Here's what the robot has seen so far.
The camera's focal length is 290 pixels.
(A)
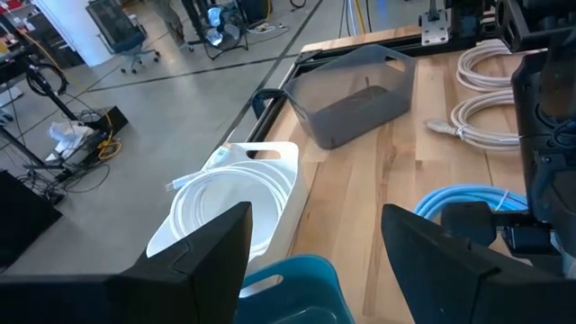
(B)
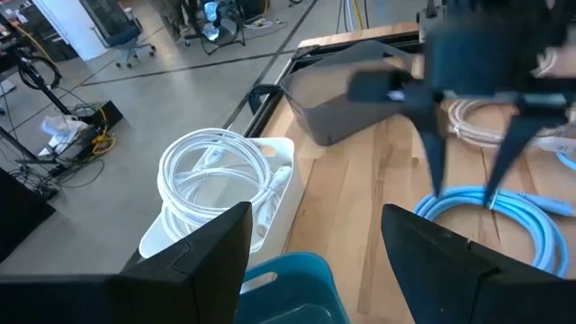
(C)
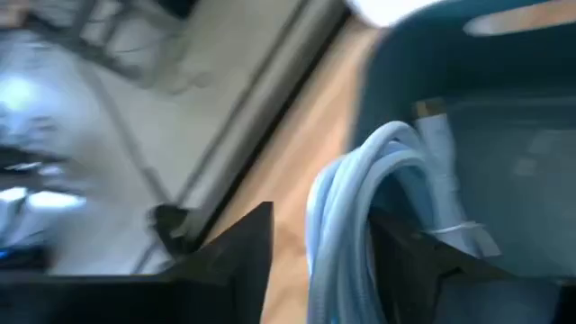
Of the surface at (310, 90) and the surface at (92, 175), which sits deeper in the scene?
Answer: The surface at (92, 175)
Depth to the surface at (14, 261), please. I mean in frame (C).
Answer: ~229.6 cm
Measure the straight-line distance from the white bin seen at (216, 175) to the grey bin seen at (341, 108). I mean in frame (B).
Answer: ~21.6 cm
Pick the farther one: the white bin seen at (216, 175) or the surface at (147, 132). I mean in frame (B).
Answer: The surface at (147, 132)
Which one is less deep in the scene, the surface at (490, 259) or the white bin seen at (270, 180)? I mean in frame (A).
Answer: The surface at (490, 259)
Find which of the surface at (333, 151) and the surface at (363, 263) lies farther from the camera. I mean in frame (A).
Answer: The surface at (333, 151)
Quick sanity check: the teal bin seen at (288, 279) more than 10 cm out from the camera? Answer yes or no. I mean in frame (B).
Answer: Yes
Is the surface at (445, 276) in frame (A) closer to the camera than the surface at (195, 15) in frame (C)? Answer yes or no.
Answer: Yes
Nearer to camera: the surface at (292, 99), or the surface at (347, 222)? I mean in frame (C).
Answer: The surface at (347, 222)
